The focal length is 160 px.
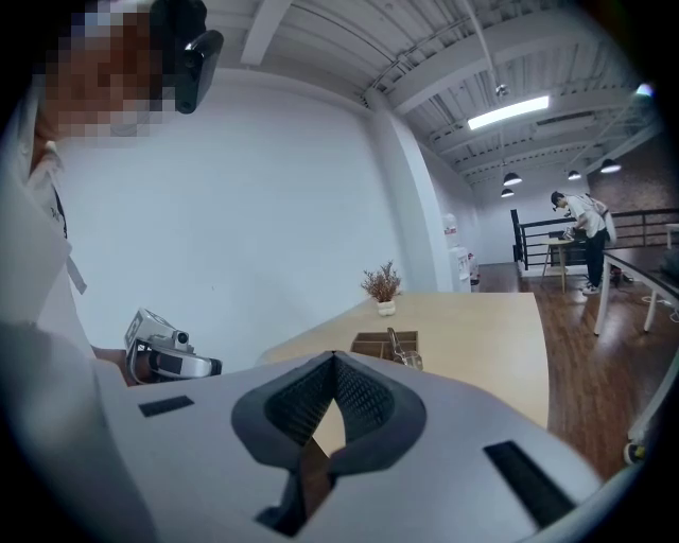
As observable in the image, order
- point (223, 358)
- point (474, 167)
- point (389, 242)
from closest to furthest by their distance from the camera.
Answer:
1. point (223, 358)
2. point (389, 242)
3. point (474, 167)

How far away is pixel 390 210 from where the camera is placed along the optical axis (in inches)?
50.31

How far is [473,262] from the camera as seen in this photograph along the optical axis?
6.895 feet

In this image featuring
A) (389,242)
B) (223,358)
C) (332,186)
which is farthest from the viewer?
(389,242)

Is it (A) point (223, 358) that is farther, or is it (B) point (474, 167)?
(B) point (474, 167)

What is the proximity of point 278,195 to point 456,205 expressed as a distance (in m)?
3.480

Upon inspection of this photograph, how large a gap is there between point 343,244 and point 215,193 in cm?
75.3

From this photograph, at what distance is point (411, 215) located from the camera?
1265 mm

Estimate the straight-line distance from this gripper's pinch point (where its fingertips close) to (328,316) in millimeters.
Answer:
840

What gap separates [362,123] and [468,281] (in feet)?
6.559

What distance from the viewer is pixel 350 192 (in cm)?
104.9

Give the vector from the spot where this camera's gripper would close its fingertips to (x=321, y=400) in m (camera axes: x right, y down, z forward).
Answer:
(-0.005, 0.032, -0.017)

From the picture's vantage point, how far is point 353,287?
1.027 meters

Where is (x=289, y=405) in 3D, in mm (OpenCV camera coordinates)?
(-25, 67, 64)

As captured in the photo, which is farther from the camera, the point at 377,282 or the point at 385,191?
the point at 385,191

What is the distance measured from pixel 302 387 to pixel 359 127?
5.745 feet

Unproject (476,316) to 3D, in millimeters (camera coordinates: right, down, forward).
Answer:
(569, 185, 532)

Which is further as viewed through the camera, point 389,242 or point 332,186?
point 389,242

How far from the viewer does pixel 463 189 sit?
2.942m

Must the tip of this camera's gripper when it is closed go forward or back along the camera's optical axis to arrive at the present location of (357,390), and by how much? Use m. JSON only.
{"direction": "back", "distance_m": 0.024}

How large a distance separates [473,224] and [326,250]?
13.477 feet

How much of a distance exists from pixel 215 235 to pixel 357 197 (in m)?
0.906

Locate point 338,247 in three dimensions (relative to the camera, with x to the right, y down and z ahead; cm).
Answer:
(-0.3, -15.0, 97.8)

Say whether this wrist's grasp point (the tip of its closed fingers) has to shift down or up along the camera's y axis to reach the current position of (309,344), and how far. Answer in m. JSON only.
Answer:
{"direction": "down", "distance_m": 0.289}

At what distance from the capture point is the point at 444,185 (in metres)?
2.508

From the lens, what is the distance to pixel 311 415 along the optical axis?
0.078m

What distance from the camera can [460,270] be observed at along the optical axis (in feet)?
4.903
